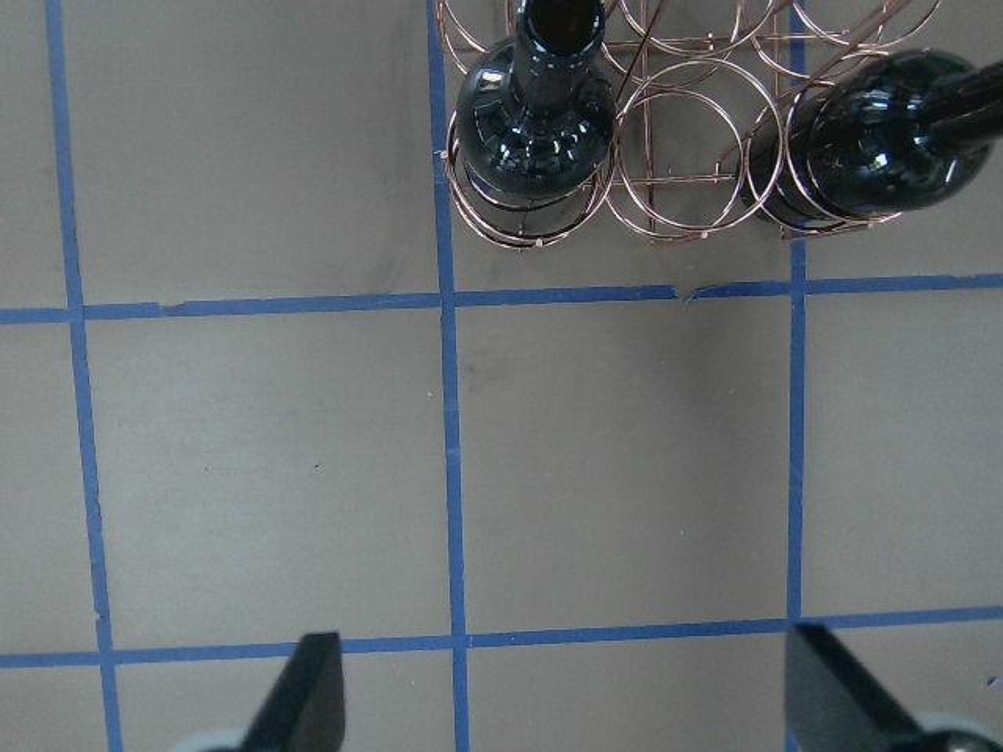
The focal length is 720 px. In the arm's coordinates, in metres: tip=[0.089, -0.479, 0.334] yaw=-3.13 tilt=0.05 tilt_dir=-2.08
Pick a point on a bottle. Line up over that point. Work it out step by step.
Bottle: at (535, 102)
Where the gripper would land: (512, 437)
Gap right in the picture ≈ 0.004 m
Gap up in the picture ≈ 0.157 m
Picture right, in the arm's axes = (cos(yaw), sin(yaw)) = (cos(-3.13), sin(-3.13)) = (-1.000, -0.012)
Picture up, in the arm's axes = (-sin(yaw), cos(yaw)) = (0.012, -1.000)
Move = gap right · picture right + gap up · picture up = 0.004 · (-1.000, -0.012) + 0.157 · (0.012, -1.000) = (-0.002, -0.157) m
Target = tip + move = (0.089, -0.479) + (-0.002, -0.157) = (0.087, -0.636) m
Length of the move = √((-0.002)² + (-0.157)²) = 0.157 m
Lined up before moving (within 0.02 m)? 0.157 ≥ 0.02, so no
